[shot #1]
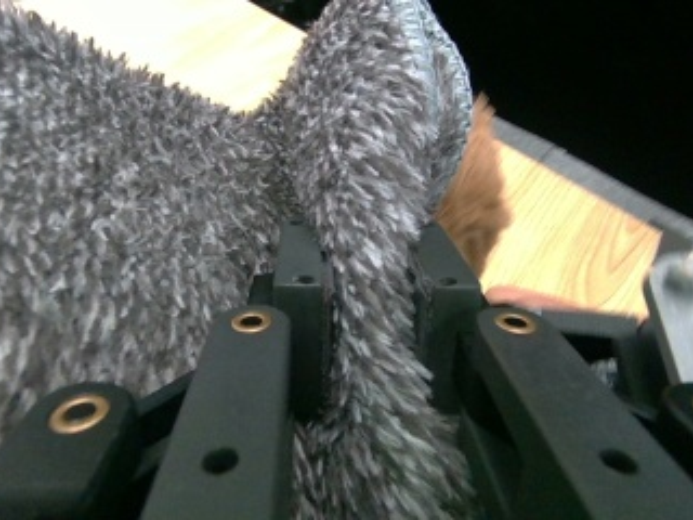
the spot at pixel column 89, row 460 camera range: 5.2 cm
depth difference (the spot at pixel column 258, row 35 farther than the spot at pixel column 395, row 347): 32.7 cm
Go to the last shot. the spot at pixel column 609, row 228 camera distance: 33.9 cm
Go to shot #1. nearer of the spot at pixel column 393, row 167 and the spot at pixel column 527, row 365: The spot at pixel column 527, row 365
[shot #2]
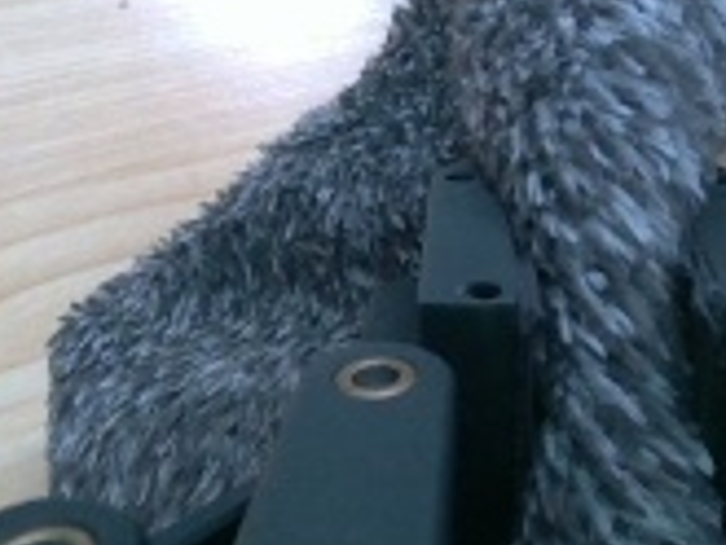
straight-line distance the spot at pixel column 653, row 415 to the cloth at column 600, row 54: 3.7 cm
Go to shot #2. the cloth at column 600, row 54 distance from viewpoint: 9.3 cm
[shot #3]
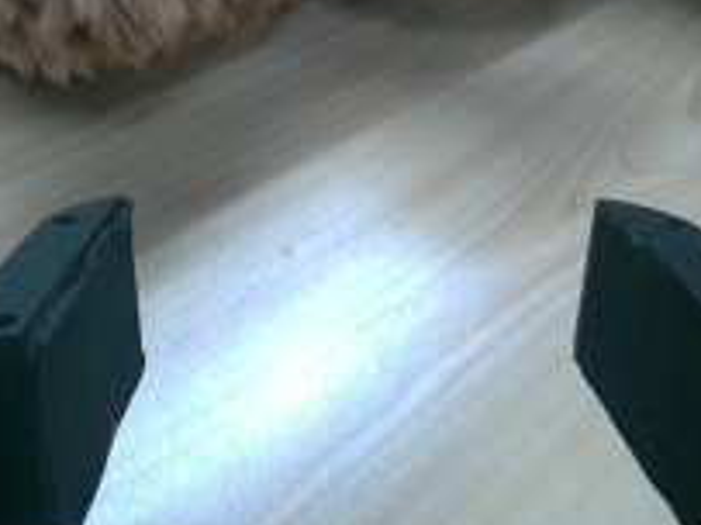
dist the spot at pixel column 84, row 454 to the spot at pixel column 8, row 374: 1.7 cm
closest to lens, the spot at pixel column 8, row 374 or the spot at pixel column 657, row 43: The spot at pixel column 8, row 374
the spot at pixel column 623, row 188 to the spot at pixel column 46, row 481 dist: 19.3 cm
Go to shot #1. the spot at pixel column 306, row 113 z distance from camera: 12.0 cm
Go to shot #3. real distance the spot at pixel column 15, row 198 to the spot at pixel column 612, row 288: 14.5 cm
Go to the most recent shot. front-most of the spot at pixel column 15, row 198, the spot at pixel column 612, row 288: The spot at pixel column 612, row 288
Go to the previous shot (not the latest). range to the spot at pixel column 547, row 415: 8.4 cm
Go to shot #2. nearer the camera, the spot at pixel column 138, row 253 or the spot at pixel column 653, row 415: The spot at pixel column 653, row 415
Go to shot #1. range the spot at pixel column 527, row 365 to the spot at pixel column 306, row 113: 8.3 cm
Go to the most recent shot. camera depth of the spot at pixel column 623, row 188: 22.6 cm
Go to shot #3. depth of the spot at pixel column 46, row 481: 7.4 cm
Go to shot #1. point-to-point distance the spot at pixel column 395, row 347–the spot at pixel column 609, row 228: 31.0 cm
